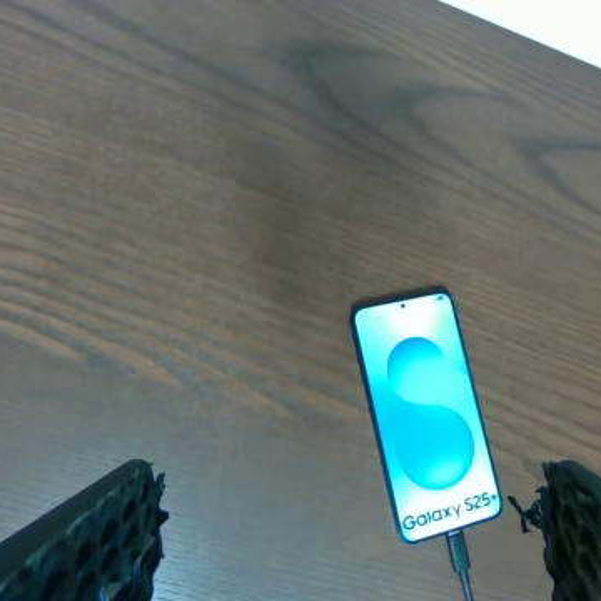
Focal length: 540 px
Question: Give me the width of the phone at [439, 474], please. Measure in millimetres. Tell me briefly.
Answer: The phone at [439, 474] has a width of 74 millimetres.

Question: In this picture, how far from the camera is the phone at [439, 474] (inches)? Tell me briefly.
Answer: The depth of the phone at [439, 474] is 14.1 inches.

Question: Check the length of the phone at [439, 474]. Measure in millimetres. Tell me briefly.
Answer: At its longest, the phone at [439, 474] measures roughly 161 millimetres.

